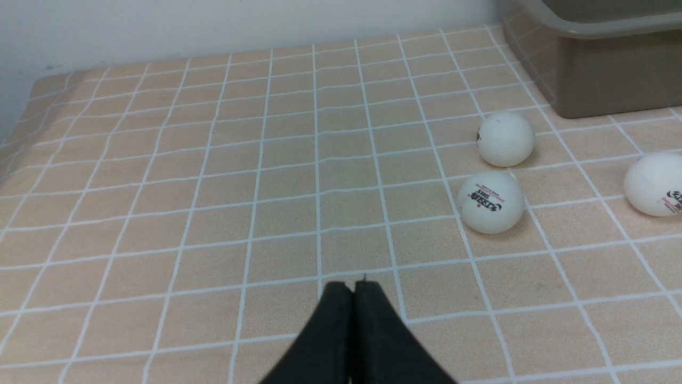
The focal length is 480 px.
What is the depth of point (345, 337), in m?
0.088
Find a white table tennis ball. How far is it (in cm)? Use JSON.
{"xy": [652, 184], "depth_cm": 28.1}
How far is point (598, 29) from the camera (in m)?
0.318
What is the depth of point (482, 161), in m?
0.361
